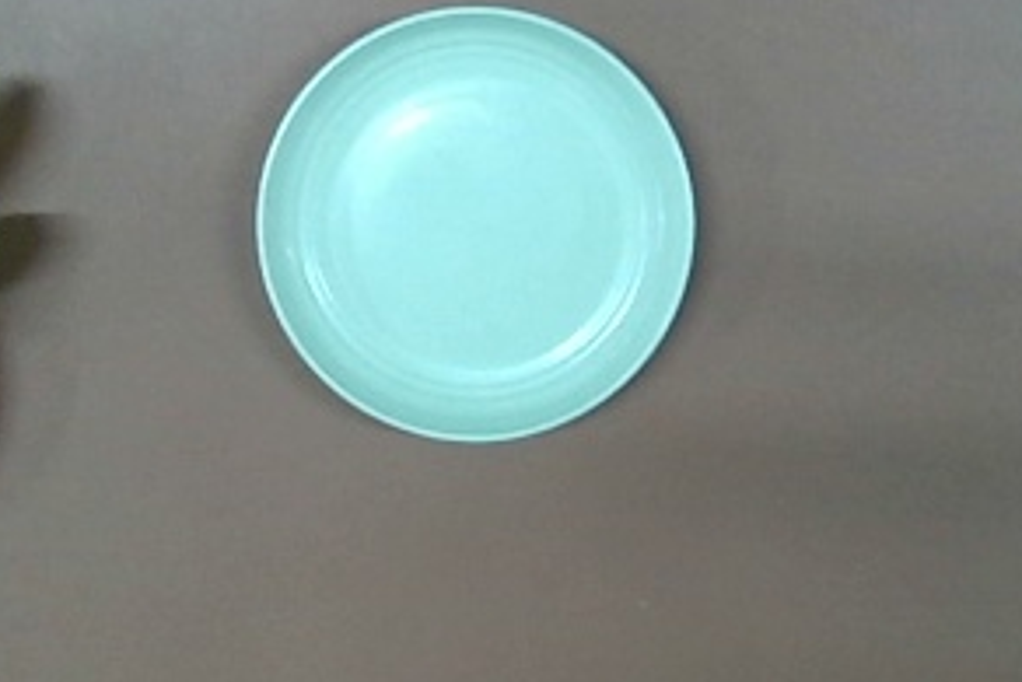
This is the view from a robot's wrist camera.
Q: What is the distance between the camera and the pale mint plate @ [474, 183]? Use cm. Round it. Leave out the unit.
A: 63
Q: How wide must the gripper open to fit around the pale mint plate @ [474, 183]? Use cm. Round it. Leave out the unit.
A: 20
